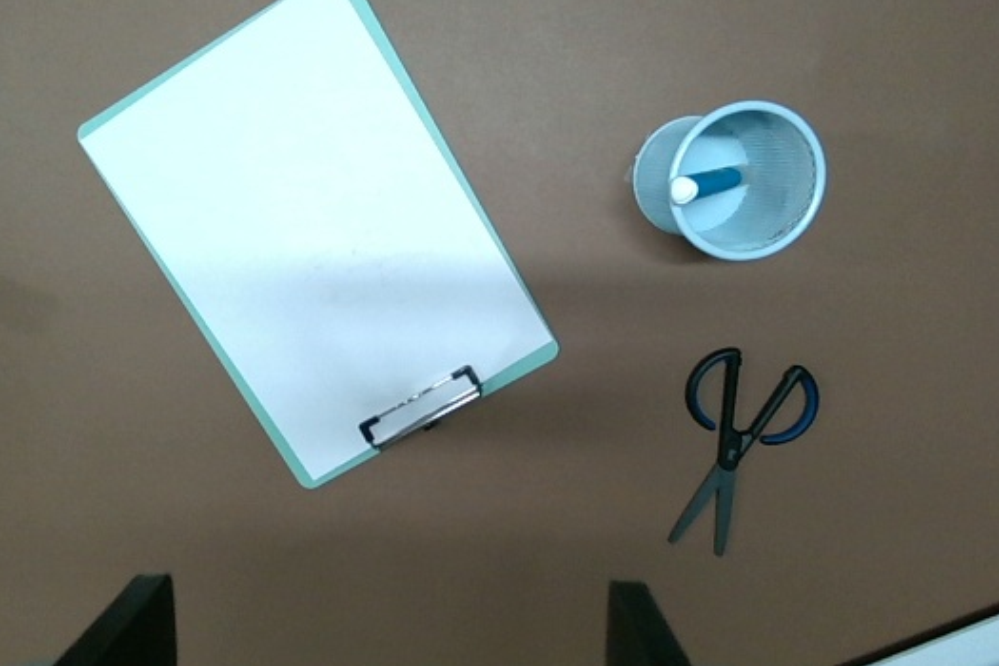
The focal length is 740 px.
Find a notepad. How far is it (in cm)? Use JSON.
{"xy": [282, 170], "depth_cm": 51.5}
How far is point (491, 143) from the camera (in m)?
0.512
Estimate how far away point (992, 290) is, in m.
0.526
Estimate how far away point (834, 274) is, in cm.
52.6
